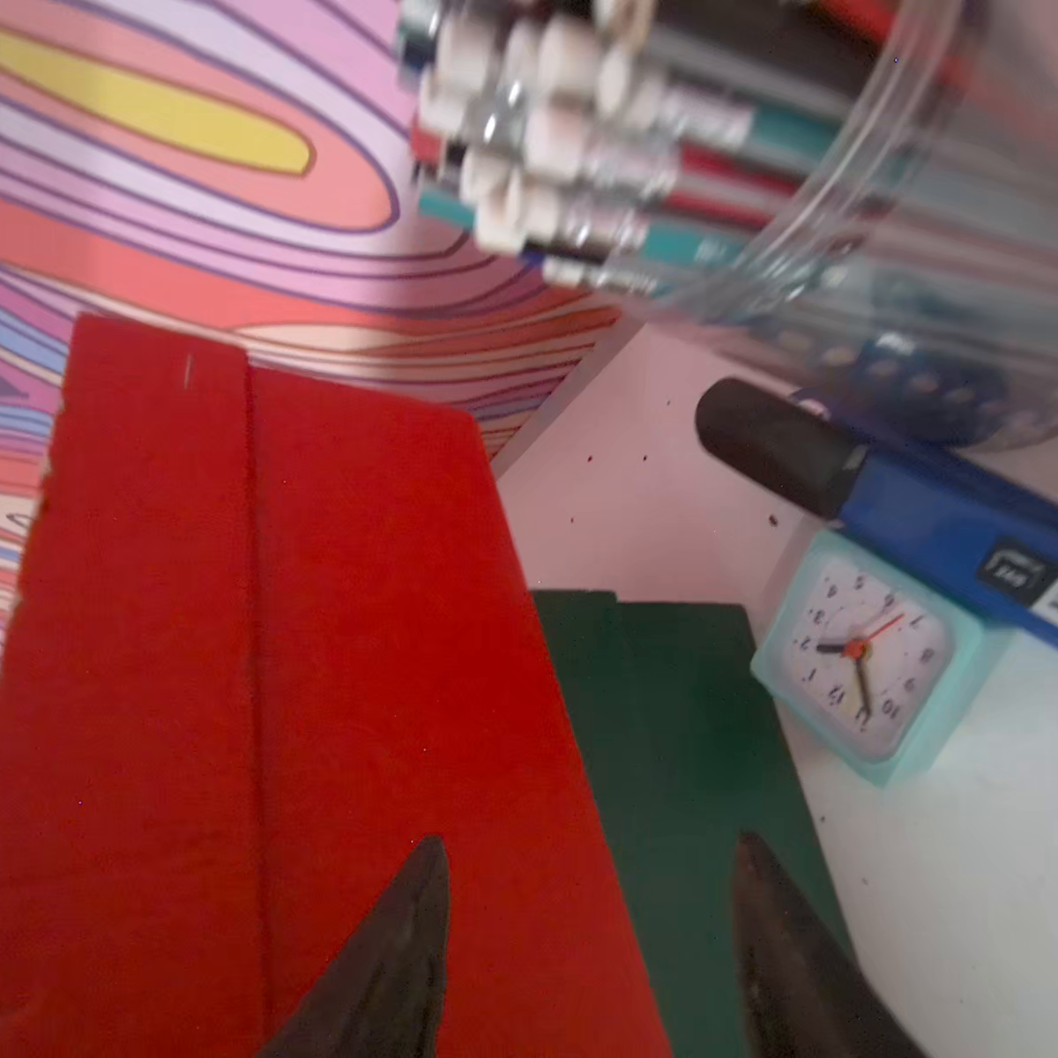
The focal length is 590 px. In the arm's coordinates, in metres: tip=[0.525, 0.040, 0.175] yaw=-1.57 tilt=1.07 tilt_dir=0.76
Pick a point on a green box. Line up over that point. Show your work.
Green box: at (673, 732)
Going straight down, the gripper lands at: (981, 775)
Error right in the image: about -0.070 m
Error up in the image: about 0.010 m
Image right, in the arm's axes = (cos(yaw), sin(yaw)) = (cos(-1.57), sin(-1.57)) = (0.001, -1.000)
Image up, in the arm's axes = (-sin(yaw), cos(yaw)) = (1.000, 0.001)
Move = error right * image right + error up * image up = -0.070 * (0.001, -1.000) + 0.010 * (1.000, 0.001) = (0.010, 0.070) m
New position = tip + move = (0.525, 0.040) + (0.010, 0.070) = (0.535, 0.110) m
Distance to move = sqrt(0.010^2 + 0.070^2) = 0.071 m
Lined up already (within 0.02 m)? 0.071 >= 0.02, so no
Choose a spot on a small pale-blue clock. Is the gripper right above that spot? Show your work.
Small pale-blue clock: at (864, 655)
Going straight down, the gripper lands at: (981, 775)
Error right in the image: about -0.020 m
Error up in the image: about 0.034 m
Image right, in the arm's axes = (cos(yaw), sin(yaw)) = (cos(-1.57), sin(-1.57)) = (0.001, -1.000)
Image up, in the arm's axes = (-sin(yaw), cos(yaw)) = (1.000, 0.001)
Move = error right * image right + error up * image up = -0.020 * (0.001, -1.000) + 0.034 * (1.000, 0.001) = (0.034, 0.020) m
New position = tip + move = (0.525, 0.040) + (0.034, 0.020) = (0.559, 0.060) m
Distance to move = sqrt(0.034^2 + 0.020^2) = 0.039 m
Lined up (within 0.02 m)? 0.039 >= 0.02, so no
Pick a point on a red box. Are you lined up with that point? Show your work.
Red box: at (253, 643)
Going straight down, the gripper lands at: (981, 775)
Error right in the image: about -0.081 m
Error up in the image: about 0.034 m
Image right, in the arm's axes = (cos(yaw), sin(yaw)) = (cos(-1.57), sin(-1.57)) = (0.001, -1.000)
Image up, in the arm's axes = (-sin(yaw), cos(yaw)) = (1.000, 0.001)
Move = error right * image right + error up * image up = -0.081 * (0.001, -1.000) + 0.034 * (1.000, 0.001) = (0.034, 0.081) m
New position = tip + move = (0.525, 0.040) + (0.034, 0.081) = (0.559, 0.121) m
Distance to move = sqrt(0.034^2 + 0.081^2) = 0.088 m
Lined up (within 0.02 m)? 0.088 >= 0.02, so no
